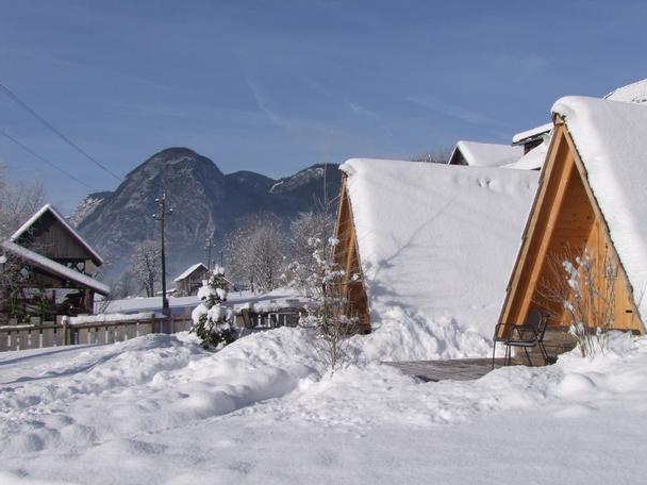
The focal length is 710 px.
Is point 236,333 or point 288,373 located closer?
point 288,373

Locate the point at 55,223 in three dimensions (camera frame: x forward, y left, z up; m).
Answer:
(36.88, 13.07, 0.91)

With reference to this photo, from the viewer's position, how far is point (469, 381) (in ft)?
24.8

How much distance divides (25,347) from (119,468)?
14.1 meters

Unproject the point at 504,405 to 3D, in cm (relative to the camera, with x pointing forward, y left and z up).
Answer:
(609, -160, -144)

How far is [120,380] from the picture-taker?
11.4 meters

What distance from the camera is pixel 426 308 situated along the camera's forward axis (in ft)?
40.5

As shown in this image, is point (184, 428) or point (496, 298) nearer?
point (184, 428)

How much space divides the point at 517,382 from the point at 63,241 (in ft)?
112

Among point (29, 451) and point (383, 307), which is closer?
point (29, 451)

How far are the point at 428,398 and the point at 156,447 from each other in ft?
8.11

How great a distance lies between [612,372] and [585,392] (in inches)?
22.6

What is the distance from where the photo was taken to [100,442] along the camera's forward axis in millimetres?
6676

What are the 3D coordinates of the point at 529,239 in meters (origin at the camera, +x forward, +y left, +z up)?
(10.37, -3.09, 0.04)

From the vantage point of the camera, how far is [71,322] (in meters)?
24.7

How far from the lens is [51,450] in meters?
6.48

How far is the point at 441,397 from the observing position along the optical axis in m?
6.62

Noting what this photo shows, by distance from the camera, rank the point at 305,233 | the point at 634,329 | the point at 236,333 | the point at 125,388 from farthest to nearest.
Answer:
the point at 305,233
the point at 236,333
the point at 125,388
the point at 634,329

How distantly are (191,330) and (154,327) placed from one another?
2.90 metres

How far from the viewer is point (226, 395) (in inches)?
327

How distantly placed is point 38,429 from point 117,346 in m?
9.86

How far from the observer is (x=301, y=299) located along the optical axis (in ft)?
41.4

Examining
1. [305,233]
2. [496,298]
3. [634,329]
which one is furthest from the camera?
[305,233]
